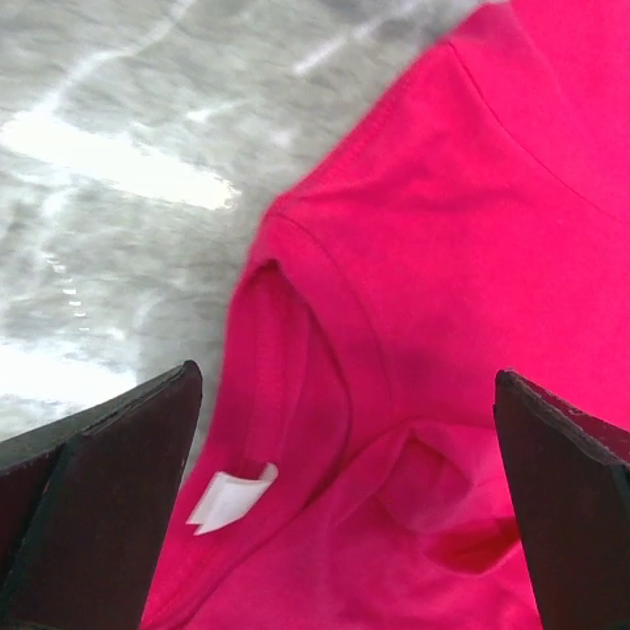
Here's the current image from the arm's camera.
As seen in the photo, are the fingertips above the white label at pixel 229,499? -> yes
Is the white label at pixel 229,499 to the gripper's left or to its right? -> left
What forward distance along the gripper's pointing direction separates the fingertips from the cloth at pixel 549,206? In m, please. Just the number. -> 0.109
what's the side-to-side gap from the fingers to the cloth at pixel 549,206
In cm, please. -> 8.9 right
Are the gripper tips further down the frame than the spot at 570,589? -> no
